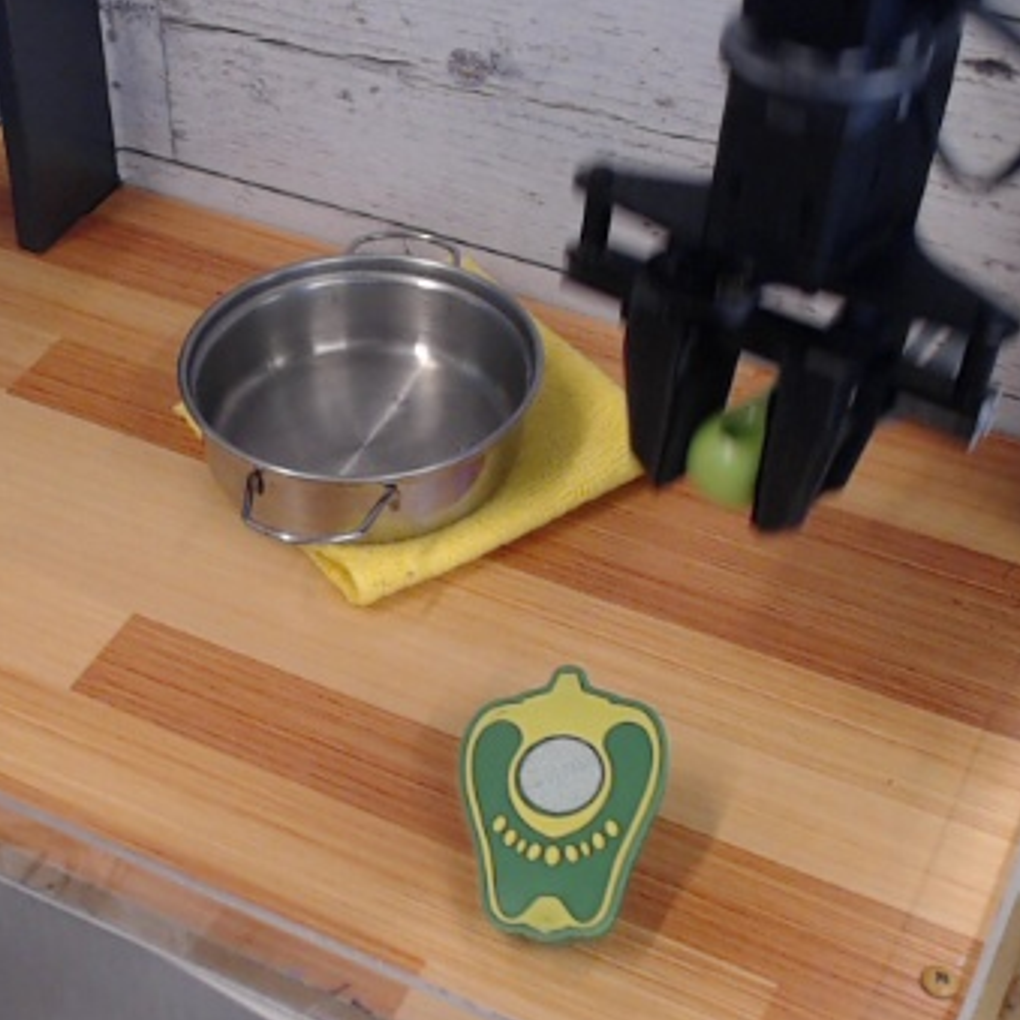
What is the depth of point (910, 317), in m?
0.370
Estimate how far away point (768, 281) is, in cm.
38.1
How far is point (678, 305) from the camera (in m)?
0.403
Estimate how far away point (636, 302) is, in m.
0.405
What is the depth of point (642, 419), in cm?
42.2
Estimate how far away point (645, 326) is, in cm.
40.7
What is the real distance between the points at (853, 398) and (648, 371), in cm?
4.9
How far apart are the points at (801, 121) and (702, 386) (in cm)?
7.9
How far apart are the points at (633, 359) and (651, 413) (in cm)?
1.4
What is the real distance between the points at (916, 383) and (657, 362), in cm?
5.7
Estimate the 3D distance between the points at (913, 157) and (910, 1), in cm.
4.8
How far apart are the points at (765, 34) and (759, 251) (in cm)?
4.6
